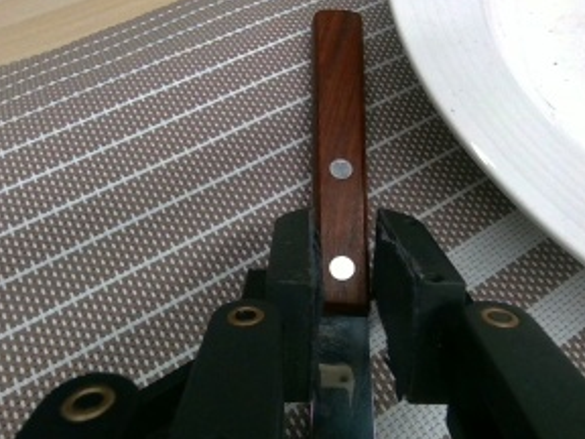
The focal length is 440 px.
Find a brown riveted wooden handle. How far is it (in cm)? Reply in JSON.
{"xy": [338, 27], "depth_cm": 12.3}
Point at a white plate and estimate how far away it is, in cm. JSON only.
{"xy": [577, 66], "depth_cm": 13.7}
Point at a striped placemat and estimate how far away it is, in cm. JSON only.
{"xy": [92, 167], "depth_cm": 12.3}
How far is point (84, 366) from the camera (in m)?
0.101
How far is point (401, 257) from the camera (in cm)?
8.1
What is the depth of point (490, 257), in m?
0.116
